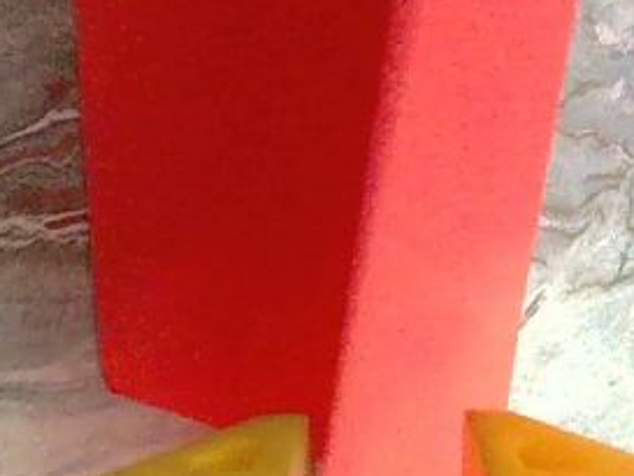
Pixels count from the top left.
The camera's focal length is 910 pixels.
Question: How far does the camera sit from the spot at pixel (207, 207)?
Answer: 95 millimetres

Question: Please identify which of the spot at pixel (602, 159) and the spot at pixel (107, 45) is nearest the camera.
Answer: the spot at pixel (107, 45)

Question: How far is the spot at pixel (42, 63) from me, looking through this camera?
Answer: 89 millimetres

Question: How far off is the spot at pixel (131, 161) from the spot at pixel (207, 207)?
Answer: 9 millimetres

